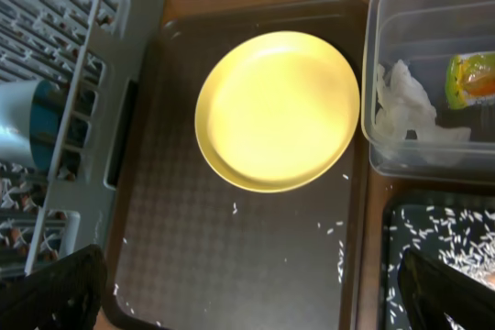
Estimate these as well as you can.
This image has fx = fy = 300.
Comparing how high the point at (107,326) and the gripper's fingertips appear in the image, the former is lower.
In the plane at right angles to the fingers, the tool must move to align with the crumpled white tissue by 14.4cm right and 0.8cm up.
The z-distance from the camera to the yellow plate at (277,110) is 34.3cm.
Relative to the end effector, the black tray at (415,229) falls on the right.
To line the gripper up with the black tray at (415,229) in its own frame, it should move 15.2cm right and 9.6cm down.
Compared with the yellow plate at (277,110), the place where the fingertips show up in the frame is lower.
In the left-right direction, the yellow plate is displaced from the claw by 3.1cm right.
